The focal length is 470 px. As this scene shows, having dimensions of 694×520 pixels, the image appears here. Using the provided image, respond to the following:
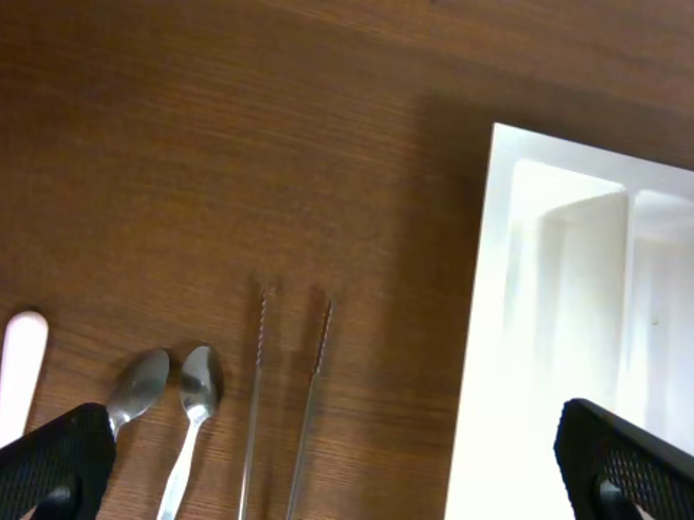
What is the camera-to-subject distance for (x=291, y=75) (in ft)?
1.078

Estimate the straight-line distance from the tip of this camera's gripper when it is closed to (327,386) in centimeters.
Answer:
19.9

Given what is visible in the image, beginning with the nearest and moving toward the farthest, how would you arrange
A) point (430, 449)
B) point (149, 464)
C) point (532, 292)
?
point (149, 464)
point (430, 449)
point (532, 292)

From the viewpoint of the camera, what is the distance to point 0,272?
27.6 cm

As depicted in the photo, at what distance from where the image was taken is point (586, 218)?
31.3 cm

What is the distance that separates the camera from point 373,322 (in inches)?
11.85

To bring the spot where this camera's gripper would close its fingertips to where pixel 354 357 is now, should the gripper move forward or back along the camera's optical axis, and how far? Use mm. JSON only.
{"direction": "forward", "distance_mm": 200}

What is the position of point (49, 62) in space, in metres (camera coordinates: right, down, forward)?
(-0.198, -0.132, 0.307)

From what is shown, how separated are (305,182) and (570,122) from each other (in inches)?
8.08

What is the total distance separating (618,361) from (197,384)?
0.245 meters

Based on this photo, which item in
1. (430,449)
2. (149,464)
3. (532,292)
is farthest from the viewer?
(532,292)

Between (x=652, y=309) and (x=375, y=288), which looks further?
(x=652, y=309)

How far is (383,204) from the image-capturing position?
12.53 inches

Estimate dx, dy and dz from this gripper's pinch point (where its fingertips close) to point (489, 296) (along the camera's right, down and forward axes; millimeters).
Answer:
(81, -14, 163)

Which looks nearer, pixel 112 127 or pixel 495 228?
pixel 495 228

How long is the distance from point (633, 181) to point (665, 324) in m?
0.107

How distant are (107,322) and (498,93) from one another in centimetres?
31.1

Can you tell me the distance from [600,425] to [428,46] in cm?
32.7

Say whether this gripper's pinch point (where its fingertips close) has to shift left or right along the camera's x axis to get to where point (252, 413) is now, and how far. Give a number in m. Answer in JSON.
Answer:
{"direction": "left", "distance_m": 0.054}

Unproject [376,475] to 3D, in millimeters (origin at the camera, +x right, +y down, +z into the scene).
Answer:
(18, 130, 282)

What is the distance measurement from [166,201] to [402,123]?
169 millimetres

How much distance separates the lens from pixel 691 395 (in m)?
0.301

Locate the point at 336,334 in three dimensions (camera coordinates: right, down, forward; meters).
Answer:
(-0.007, 0.047, 0.296)

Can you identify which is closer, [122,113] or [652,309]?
[122,113]

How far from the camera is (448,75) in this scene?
0.346m

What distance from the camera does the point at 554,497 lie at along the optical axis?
0.961ft

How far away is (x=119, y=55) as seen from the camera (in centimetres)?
31.4
